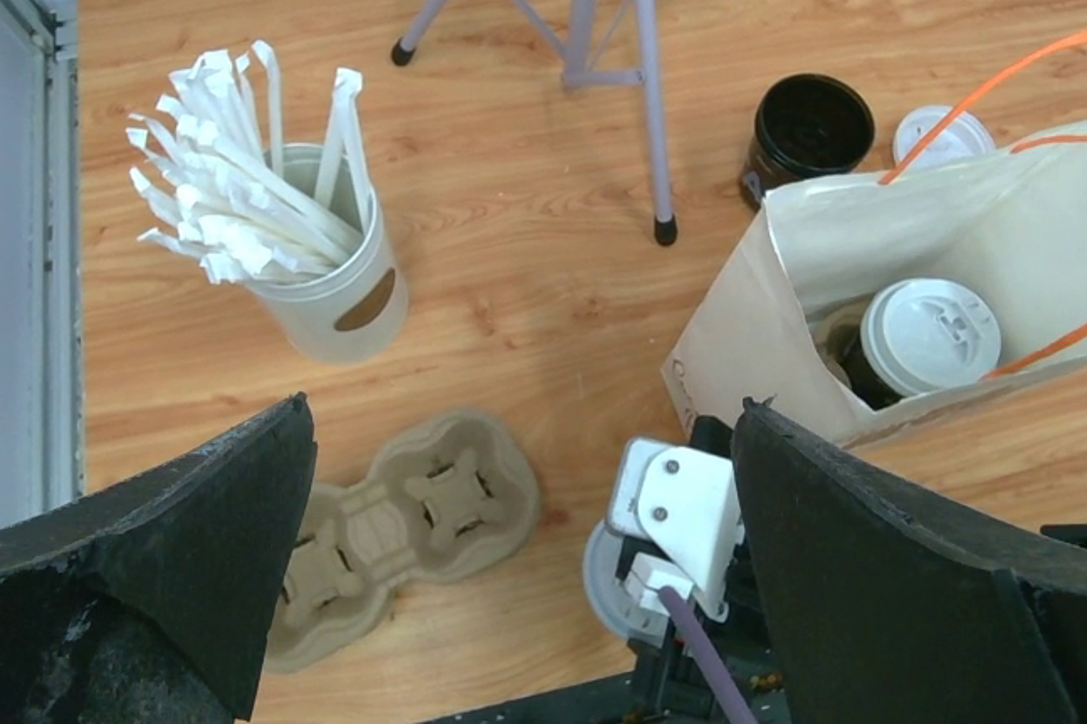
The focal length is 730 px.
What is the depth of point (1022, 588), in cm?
6.4
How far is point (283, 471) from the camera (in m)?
0.13
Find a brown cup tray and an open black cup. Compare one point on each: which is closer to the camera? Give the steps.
Brown cup tray: at (393, 531), depth ≈ 47.0 cm
Open black cup: at (810, 128), depth ≈ 58.4 cm
Comparison: 47.0 < 58.4
Answer: brown cup tray
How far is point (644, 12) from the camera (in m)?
0.48
